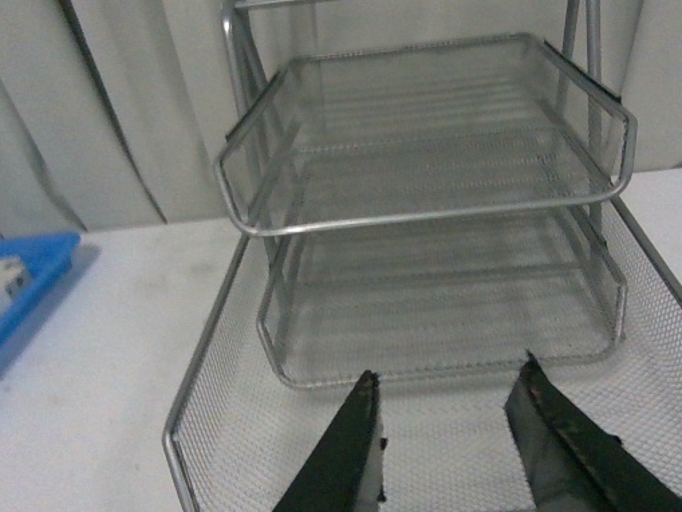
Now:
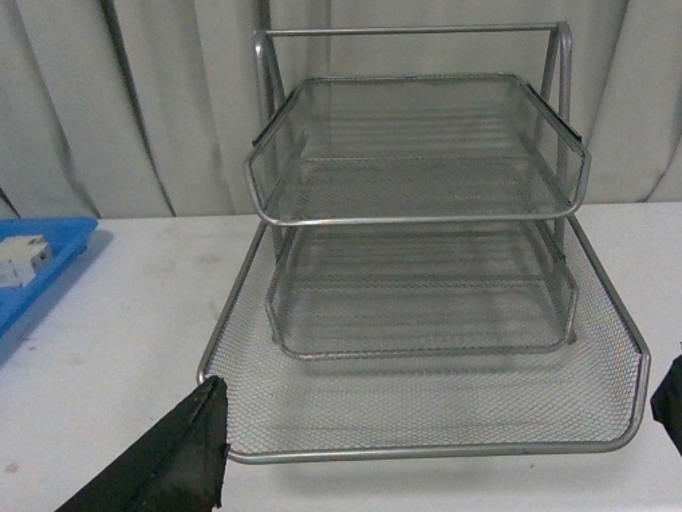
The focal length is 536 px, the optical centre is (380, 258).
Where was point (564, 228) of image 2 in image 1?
[603, 208]
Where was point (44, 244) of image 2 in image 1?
[22, 267]
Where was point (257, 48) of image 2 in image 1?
[226, 25]
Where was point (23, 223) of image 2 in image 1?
[4, 244]
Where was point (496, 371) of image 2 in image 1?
hidden
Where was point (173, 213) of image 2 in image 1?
[164, 220]
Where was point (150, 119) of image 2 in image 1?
[124, 120]
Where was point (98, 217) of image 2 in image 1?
[83, 231]
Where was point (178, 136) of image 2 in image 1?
[158, 135]
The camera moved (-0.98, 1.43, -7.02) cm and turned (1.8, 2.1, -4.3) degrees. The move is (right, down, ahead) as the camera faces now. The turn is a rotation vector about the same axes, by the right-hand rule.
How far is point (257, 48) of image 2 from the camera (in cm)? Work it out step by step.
Same point in image 1: (226, 25)
Lens distortion: small
Without the rotation = (226, 25) rotated by (-1.8, -2.1, 4.3) degrees = (224, 31)
Disparity in x = 224 − 257 = -33 px
Pixels from centre = 224 − 380 = -156 px
Depth = (focal length × move right − pixels from centre × move ahead) ÷ disparity = (536 × (-0.98) − (-156) × (-7.02)) ÷ (-33) = (-525.28 − 1095.12) ÷ (-33) = -1620.4 ÷ (-33) = 49.1 cm
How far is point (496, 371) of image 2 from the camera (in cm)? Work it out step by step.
Same point in image 1: hidden, so can't triangulate
Estimated depth ≈ 45.5 cm
